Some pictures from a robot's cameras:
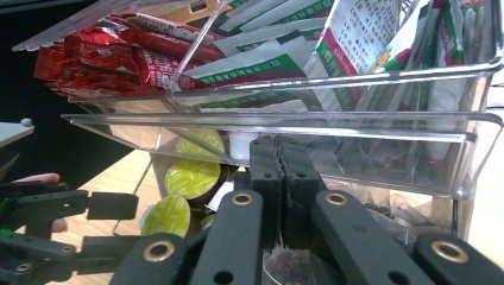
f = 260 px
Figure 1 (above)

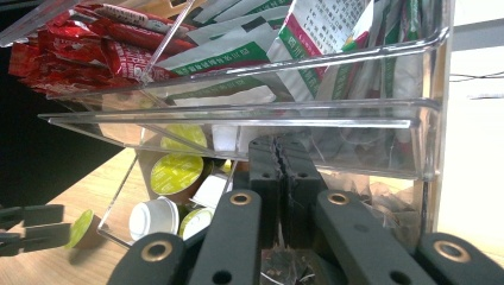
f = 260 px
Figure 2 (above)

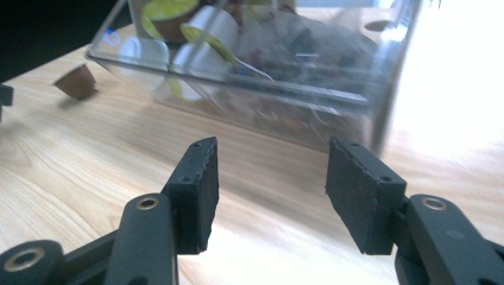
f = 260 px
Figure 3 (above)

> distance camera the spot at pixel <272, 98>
About 6.2 inches from the camera.
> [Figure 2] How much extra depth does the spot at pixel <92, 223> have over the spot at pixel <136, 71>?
Depth difference is 7.9 inches.
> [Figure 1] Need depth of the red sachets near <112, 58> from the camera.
Close to 6.1 inches.
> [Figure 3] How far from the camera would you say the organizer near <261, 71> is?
Close to 6.7 inches.
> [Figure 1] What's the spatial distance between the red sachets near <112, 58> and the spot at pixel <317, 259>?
Roughly 6.1 inches.
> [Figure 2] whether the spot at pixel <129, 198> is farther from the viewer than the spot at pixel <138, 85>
yes
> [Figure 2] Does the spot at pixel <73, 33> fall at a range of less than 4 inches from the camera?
no
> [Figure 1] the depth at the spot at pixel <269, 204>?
Its depth is about 3.2 inches.
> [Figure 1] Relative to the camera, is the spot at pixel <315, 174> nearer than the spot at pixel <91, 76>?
yes
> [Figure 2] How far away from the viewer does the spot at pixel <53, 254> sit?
14.3 inches.
